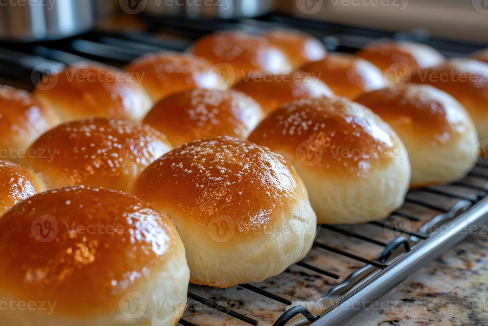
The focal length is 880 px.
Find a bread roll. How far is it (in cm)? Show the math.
Location: (231, 210)
Edge pixels: (154, 163), (305, 253)
Apparent span = √((305 − 154)² + (253 − 163)²) = 176 px
Physical span ≈ 8.2 cm
Depth = focal length × physical span ÷ apparent span = 880 × 8.2 ÷ 176 = 41.0 cm
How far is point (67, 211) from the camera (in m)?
0.37
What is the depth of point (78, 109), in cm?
56.0
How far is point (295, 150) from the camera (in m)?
0.47
